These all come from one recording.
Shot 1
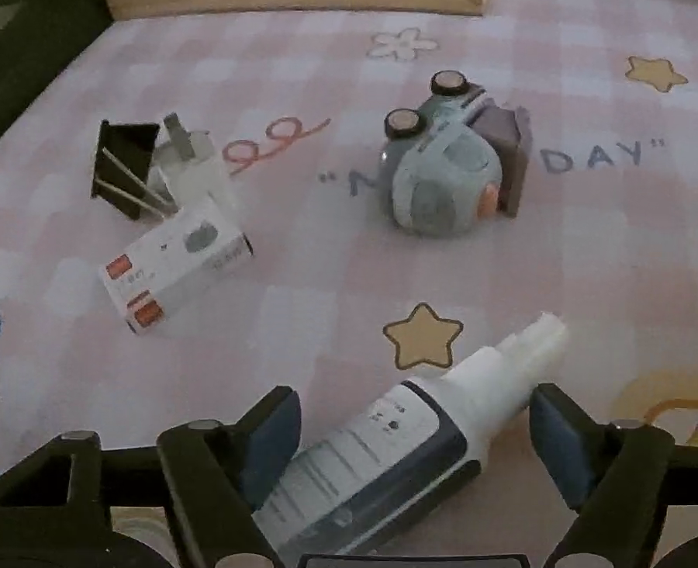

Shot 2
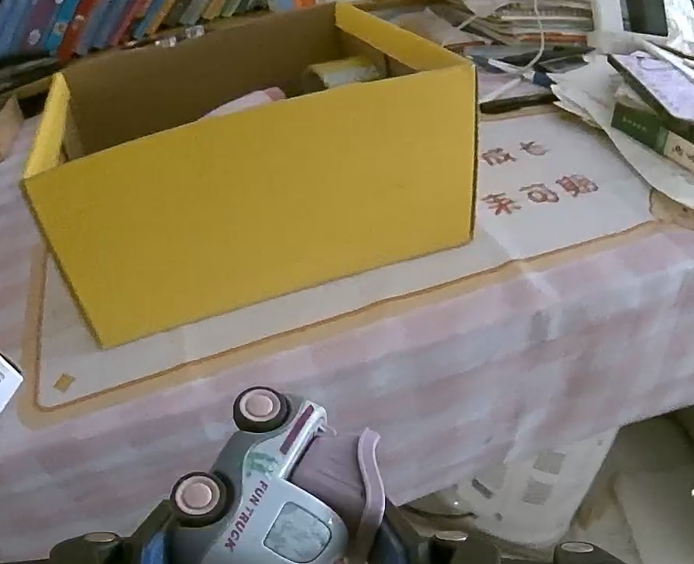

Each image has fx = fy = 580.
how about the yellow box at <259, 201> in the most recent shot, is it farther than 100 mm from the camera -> Yes.
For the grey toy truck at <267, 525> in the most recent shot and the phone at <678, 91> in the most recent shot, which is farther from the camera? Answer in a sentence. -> The phone is further away.
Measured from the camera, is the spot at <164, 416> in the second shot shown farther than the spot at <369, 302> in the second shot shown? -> No.
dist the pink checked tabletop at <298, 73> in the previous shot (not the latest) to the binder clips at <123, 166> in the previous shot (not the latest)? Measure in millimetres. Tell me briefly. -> Estimated: 118 mm.
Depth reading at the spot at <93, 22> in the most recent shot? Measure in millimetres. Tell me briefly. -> Roughly 723 mm.
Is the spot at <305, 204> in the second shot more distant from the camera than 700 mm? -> No.
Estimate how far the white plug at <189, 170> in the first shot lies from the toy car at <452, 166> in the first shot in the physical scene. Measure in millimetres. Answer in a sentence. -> The distance is about 104 mm.
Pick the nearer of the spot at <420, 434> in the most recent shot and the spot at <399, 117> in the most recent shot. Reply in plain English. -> The spot at <399, 117> in the most recent shot, I think.
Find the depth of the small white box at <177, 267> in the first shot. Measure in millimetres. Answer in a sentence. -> That's 210 mm.
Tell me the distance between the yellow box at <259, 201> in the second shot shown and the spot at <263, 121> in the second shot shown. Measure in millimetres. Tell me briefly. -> Estimated: 44 mm.
